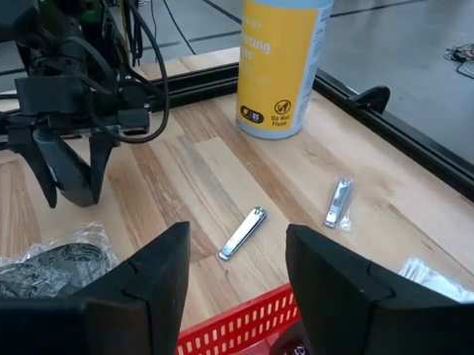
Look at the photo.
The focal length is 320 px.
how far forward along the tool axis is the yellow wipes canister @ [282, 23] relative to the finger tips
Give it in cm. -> 31.4 centimetres along the approach axis.
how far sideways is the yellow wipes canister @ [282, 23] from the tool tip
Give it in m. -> Something like 0.076 metres right.
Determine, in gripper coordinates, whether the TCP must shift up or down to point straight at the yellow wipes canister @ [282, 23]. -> You'd move up.
